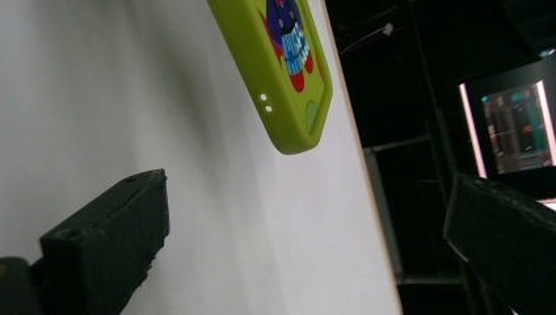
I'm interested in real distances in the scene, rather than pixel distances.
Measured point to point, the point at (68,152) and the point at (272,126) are 7.6 cm apart.
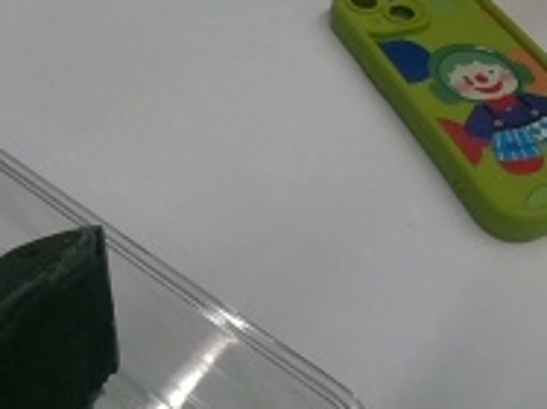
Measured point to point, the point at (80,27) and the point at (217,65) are 6.5 cm apart.
